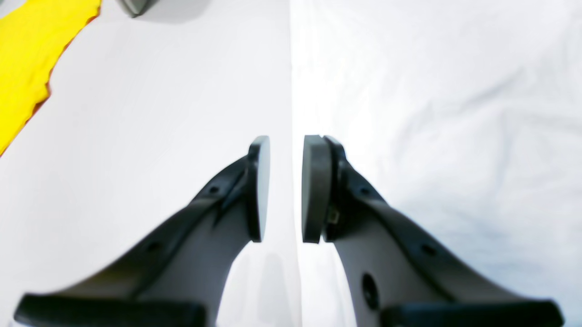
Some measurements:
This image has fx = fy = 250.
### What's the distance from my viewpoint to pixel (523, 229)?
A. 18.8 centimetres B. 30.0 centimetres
A.

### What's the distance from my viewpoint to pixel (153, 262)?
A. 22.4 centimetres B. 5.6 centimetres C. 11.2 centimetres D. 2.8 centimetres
B.

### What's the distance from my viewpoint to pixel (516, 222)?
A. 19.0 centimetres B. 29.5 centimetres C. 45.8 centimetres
A.

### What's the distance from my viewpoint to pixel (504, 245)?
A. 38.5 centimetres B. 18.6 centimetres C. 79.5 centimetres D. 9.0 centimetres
B.

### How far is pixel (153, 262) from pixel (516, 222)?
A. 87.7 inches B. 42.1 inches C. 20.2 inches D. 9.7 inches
D.

